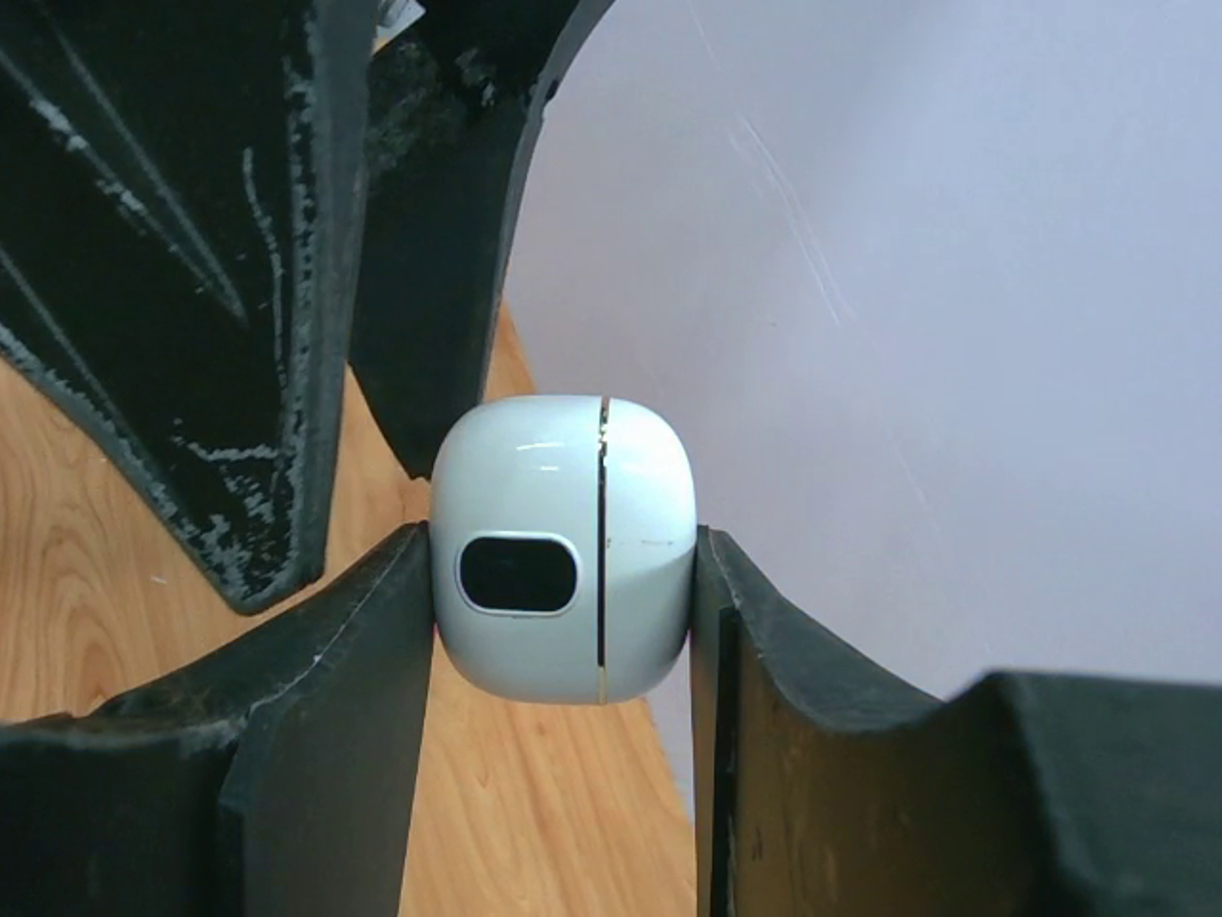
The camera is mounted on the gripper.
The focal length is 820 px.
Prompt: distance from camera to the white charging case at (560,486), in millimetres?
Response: The white charging case at (560,486) sits about 127 mm away.

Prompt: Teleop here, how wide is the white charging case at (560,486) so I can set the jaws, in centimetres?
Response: Maybe 4.2 cm.

